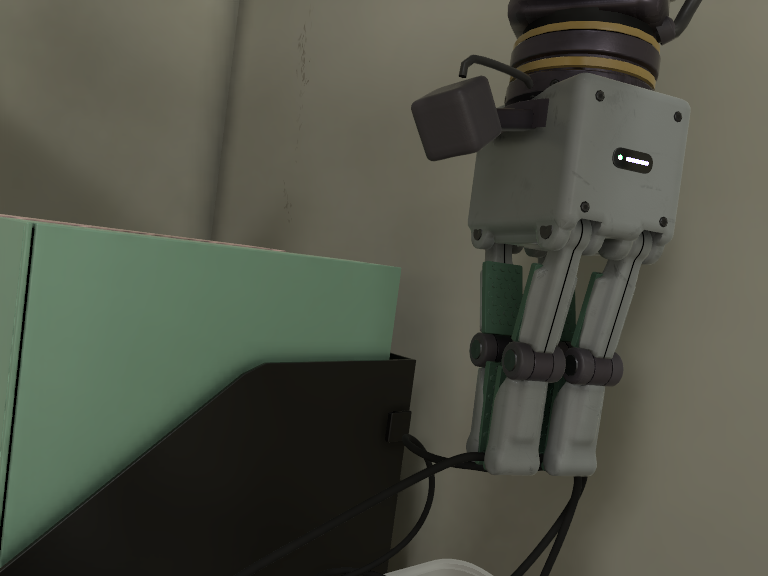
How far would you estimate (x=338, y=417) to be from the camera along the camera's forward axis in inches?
15.93

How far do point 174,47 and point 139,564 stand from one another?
0.677 meters

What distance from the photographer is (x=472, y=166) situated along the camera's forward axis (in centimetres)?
51.1

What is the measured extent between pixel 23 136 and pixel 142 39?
18.8 cm

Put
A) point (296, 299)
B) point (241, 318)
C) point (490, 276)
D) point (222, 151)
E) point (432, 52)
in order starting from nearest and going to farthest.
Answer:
1. point (490, 276)
2. point (241, 318)
3. point (296, 299)
4. point (432, 52)
5. point (222, 151)

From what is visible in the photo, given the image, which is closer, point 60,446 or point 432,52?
point 60,446

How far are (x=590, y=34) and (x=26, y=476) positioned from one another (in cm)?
31.2

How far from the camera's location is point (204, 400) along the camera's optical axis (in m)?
0.347

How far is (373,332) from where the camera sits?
0.429 metres

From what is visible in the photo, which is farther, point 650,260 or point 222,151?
point 222,151

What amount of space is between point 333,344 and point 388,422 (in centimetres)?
7.3

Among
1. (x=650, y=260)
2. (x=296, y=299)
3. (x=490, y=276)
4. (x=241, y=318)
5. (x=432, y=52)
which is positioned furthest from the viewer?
(x=432, y=52)

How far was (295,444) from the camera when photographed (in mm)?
384

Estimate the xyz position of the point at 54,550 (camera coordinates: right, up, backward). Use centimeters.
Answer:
(-15.4, -12.3, -29.4)

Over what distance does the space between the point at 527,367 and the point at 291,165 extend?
526 mm

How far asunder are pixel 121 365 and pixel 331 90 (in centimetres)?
44.3

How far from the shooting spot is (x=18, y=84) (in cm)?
70.3

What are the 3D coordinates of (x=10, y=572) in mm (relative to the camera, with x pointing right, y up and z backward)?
(-168, -128, -282)

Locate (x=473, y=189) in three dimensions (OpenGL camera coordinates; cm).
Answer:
(4.3, 4.8, -30.5)

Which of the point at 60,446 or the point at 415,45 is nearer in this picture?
the point at 60,446

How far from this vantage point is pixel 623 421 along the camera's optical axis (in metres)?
0.398

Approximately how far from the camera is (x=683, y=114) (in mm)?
250

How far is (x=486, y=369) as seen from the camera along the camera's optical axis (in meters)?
0.280
